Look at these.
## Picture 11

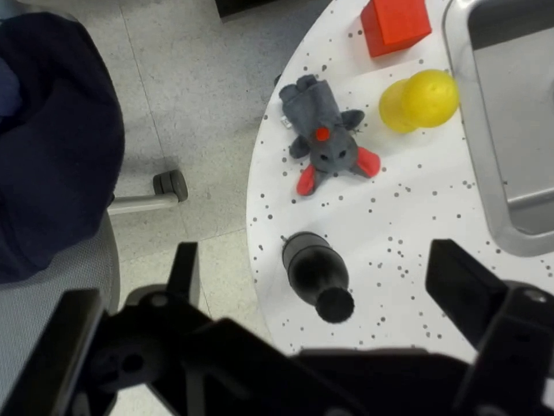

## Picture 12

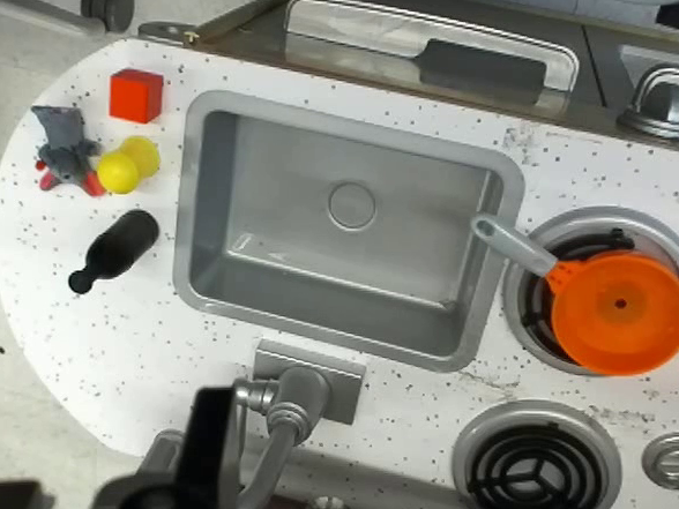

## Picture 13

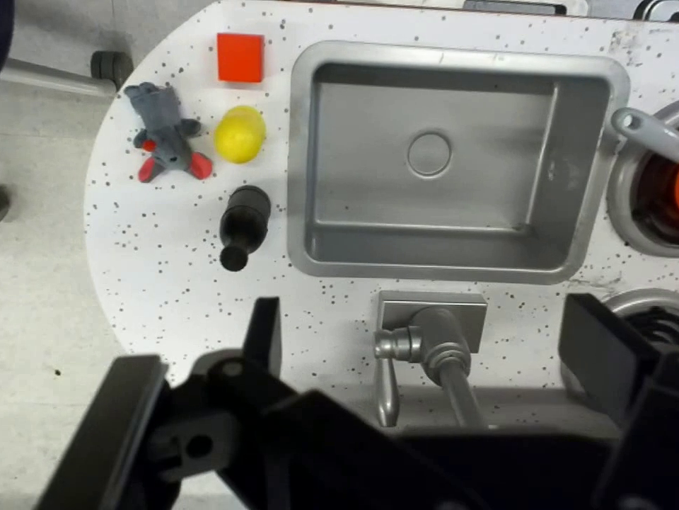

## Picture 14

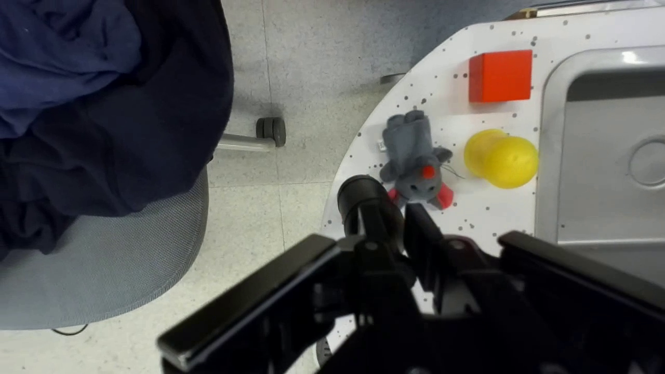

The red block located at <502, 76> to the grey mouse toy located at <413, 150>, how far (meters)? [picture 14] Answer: 0.068
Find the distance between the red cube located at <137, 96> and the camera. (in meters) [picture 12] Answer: 0.606
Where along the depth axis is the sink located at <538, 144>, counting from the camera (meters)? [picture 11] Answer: 0.357
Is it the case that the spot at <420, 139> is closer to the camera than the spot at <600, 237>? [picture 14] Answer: Yep
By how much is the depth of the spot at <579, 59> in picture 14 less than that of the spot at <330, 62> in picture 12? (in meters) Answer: 0.388
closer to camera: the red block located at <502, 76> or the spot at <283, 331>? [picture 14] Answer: spot at <283, 331>
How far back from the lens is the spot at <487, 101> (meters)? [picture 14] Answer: 0.231
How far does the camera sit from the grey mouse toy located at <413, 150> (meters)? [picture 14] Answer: 0.246
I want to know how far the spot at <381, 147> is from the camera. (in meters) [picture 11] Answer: 0.285
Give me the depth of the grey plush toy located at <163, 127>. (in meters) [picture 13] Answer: 0.357
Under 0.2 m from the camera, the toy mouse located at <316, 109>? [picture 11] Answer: Nope
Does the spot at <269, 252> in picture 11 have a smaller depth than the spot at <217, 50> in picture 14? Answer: Yep
